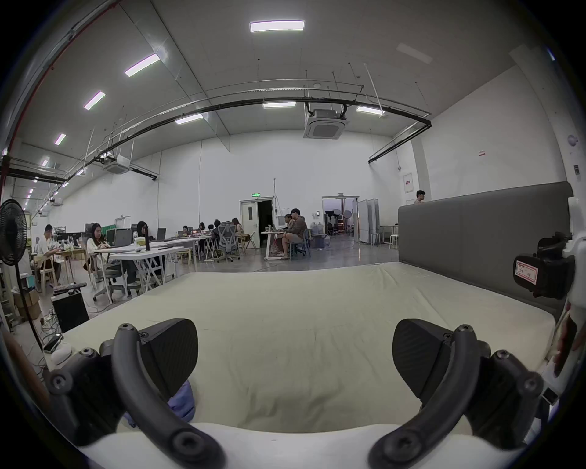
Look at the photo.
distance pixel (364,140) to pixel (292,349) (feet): 29.8
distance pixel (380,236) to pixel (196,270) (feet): 22.1
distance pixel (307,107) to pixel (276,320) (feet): 14.6
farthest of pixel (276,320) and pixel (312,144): pixel (312,144)
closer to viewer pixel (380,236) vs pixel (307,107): pixel (307,107)
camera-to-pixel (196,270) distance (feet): 8.9
